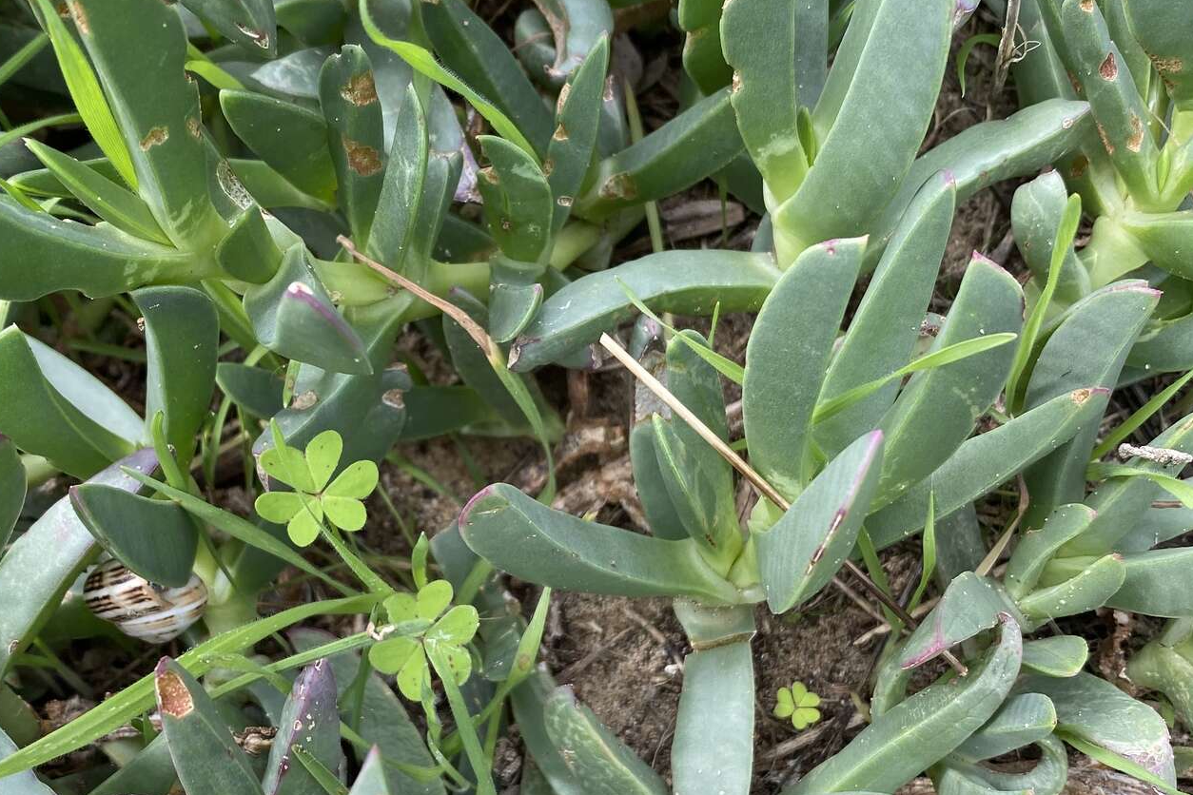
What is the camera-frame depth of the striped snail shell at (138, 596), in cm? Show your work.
Edge pixels: (83, 588), (205, 609)
True size across the view ≈ 2.3 cm
Size in the image = √((205 - 83)² + (609 - 588)²) = 124 px
Focal length ≈ 1460 px
Depth = focal length · true size / size in the image = 1460 · 2.3 / 124 = 27.1 cm
